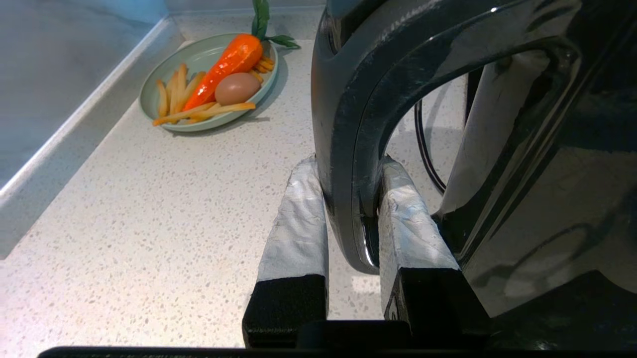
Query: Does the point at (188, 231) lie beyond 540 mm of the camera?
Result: No
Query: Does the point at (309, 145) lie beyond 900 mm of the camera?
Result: No
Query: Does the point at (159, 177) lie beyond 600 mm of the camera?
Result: No
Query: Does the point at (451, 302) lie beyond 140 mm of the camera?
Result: No
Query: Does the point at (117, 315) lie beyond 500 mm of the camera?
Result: No
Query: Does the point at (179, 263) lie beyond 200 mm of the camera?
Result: Yes
